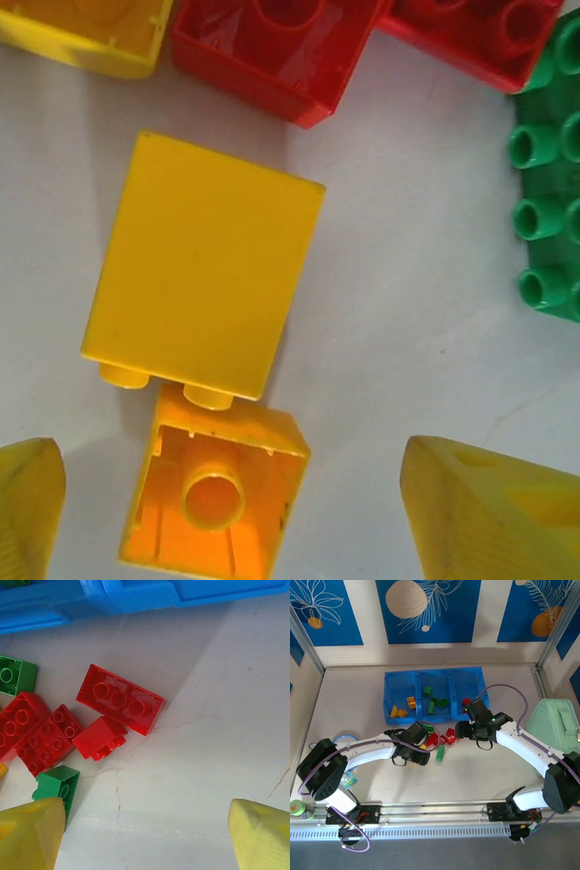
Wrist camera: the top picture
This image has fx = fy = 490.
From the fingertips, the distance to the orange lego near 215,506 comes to 1.4 centimetres.
